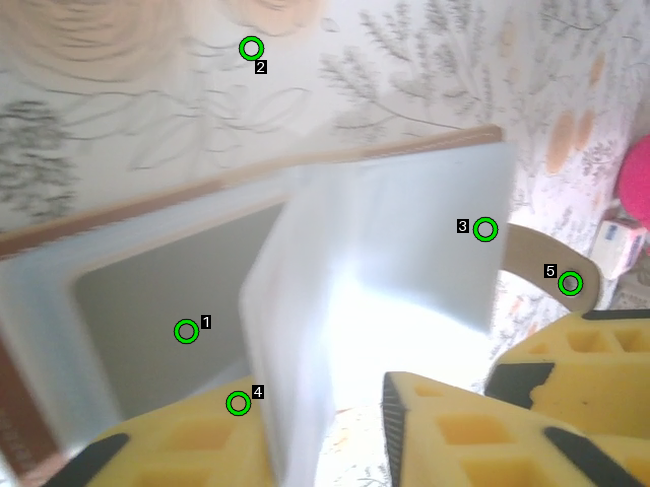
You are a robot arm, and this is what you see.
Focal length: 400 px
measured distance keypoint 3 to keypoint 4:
10.0 cm
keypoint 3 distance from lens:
13.5 cm
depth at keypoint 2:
9.4 cm
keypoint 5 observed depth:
14.6 cm
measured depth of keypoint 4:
7.3 cm
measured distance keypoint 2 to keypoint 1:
6.8 cm
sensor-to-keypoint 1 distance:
8.8 cm
